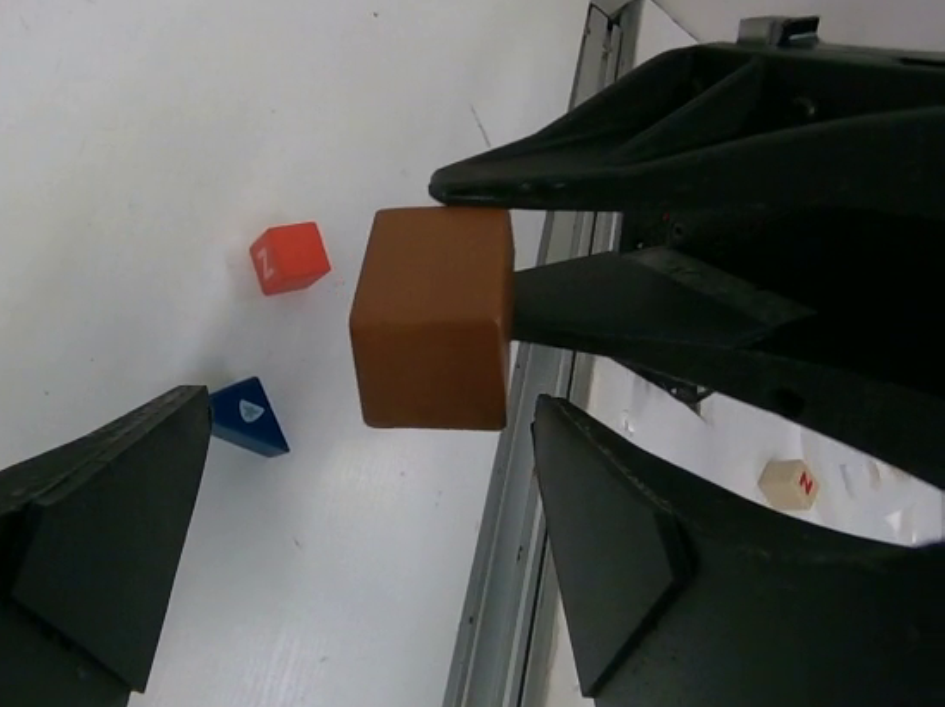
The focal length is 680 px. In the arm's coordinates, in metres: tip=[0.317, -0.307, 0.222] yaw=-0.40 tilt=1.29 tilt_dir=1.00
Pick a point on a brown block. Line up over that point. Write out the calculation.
Brown block: pixel (431, 319)
Where the gripper would land: (366, 408)
Offset right in the image ≈ -0.001 m
Offset up in the image ≈ 0.010 m
Image right, in the arm's axes = (cos(yaw), sin(yaw)) = (cos(-0.40), sin(-0.40)) = (0.921, -0.389)
Image up, in the arm's axes = (-sin(yaw), cos(yaw)) = (0.389, 0.921)
Move = offset right × image right + offset up × image up = -0.001 × (0.921, -0.389) + 0.010 × (0.389, 0.921) = (0.003, 0.010) m
Goal = tip + move = (0.317, -0.307) + (0.003, 0.010) = (0.320, -0.297) m
Length of the move = √(0.003² + 0.010²) = 0.010 m
Lined up already (within 0.02 m)? 0.010 < 0.02, so yes
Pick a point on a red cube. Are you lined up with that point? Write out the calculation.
Red cube: pixel (288, 257)
Where the gripper would land: (366, 408)
Offset right in the image ≈ 0.041 m (measured in the arm's xy plane; from this camera angle, the point appears left of the landing spot)
Offset up in the image ≈ 0.125 m
Image right, in the arm's axes = (cos(yaw), sin(yaw)) = (cos(-0.40), sin(-0.40)) = (0.921, -0.389)
Image up, in the arm's axes = (-sin(yaw), cos(yaw)) = (0.389, 0.921)
Move = offset right × image right + offset up × image up = 0.041 × (0.921, -0.389) + 0.125 × (0.389, 0.921) = (0.086, 0.099) m
Goal = tip + move = (0.317, -0.307) + (0.086, 0.099) = (0.403, -0.208) m
Length of the move = √(0.086² + 0.099²) = 0.131 m
Lined up (within 0.02 m)? 0.131 ≥ 0.02, so no
